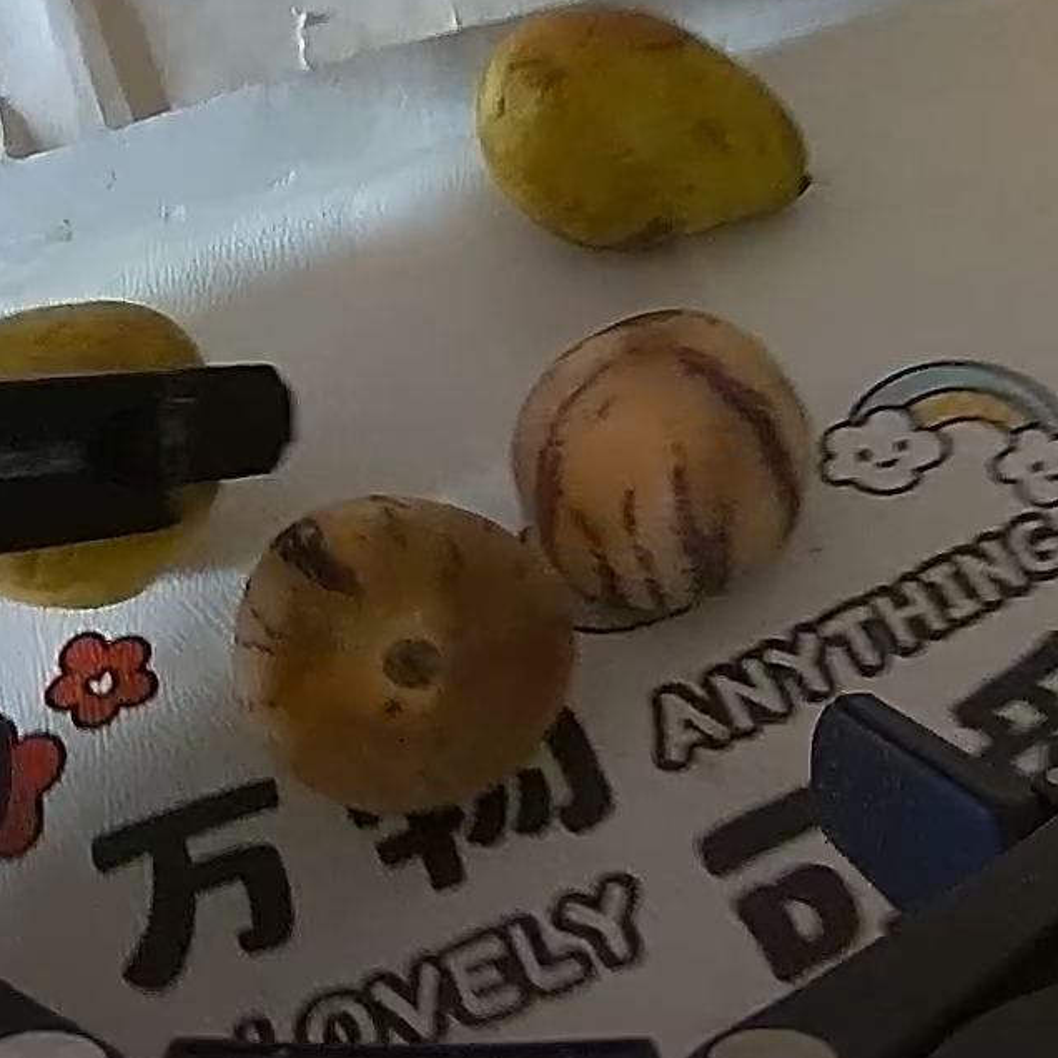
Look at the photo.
[INFO] gripper opening for the round brown-blotched fruit located at (x=400, y=637) (inches): 2.0
[INFO] distance camera to the striped tan melon located at (x=659, y=441) (inches): 7.4
[INFO] Euclidean distance the striped tan melon located at (x=659, y=441) to the round brown-blotched fruit located at (x=400, y=637) (inches): 2.0
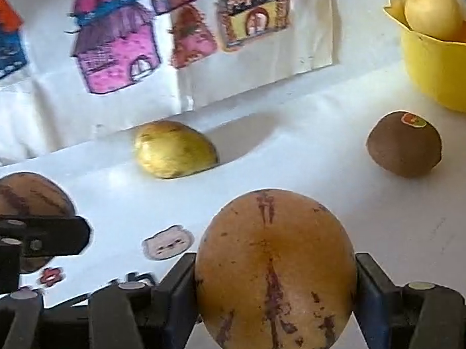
[INFO] gripper opening for the yellow fruit located at (x=170, y=149) (inches): 2.7
[INFO] distance camera to the yellow fruit located at (x=170, y=149) (inches): 16.6
[INFO] Euclidean distance the pale round fruit located at (x=277, y=262) to the yellow fruit located at (x=170, y=149) (inches): 12.8
